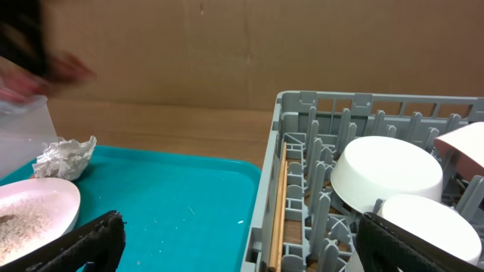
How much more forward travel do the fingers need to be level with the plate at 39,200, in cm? 19.9 centimetres
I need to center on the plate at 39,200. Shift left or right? Left
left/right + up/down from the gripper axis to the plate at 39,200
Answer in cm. Left 28.3 centimetres, then down 15.5 centimetres
